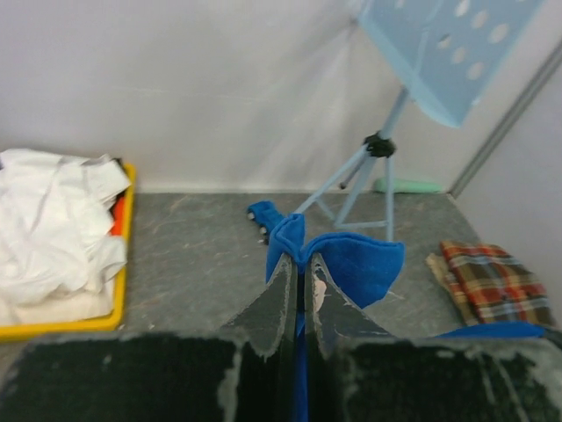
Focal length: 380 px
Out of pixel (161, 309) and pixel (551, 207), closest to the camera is pixel (161, 309).
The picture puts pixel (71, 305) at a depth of 61.9 centimeters.
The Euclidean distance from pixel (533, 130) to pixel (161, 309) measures 97.1 centimeters.
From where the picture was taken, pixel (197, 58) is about 70.9 centimeters away.
